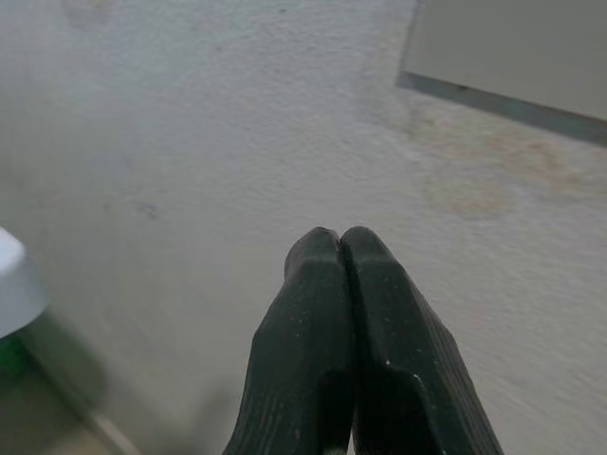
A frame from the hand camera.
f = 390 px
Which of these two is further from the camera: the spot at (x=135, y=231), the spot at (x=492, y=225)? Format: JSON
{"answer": "spot at (x=135, y=231)"}

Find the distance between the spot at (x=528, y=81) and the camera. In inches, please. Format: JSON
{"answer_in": 5.8}

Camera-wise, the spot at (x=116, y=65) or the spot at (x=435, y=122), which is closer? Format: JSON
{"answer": "spot at (x=435, y=122)"}

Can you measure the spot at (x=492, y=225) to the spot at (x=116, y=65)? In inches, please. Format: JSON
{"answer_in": 12.2}

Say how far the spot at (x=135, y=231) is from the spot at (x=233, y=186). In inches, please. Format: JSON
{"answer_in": 7.5}

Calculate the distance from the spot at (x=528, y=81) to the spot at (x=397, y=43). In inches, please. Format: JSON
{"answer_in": 2.3}

